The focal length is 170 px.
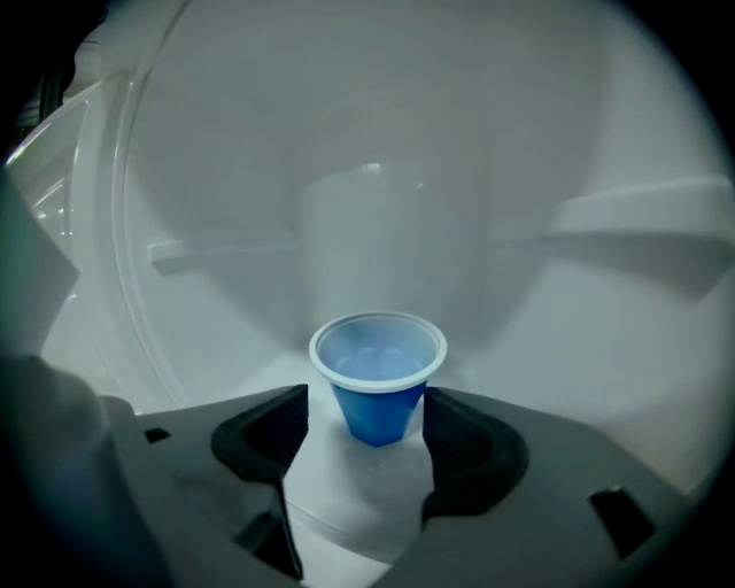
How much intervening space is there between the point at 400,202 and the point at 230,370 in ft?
0.74

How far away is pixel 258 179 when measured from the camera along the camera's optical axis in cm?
13.1

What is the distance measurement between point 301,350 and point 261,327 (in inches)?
2.37

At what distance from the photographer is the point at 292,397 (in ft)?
0.23

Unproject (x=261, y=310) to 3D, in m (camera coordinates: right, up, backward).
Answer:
(-0.112, -0.013, -0.165)

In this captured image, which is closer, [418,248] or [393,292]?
[418,248]

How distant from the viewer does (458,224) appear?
123mm

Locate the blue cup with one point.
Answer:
[379,373]

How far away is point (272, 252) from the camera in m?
0.16

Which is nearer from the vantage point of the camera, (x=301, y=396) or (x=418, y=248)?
(x=301, y=396)

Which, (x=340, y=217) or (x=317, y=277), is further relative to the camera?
(x=317, y=277)

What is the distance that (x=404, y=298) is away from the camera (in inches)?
6.29

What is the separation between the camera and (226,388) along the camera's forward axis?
137mm

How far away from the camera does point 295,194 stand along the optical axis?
15.7cm

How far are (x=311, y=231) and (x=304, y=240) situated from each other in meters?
0.01

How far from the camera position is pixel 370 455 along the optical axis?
10.0 centimetres

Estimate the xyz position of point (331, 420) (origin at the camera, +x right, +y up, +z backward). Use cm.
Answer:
(-3.1, -10.5, -12.9)

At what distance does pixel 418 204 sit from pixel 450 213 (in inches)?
1.04
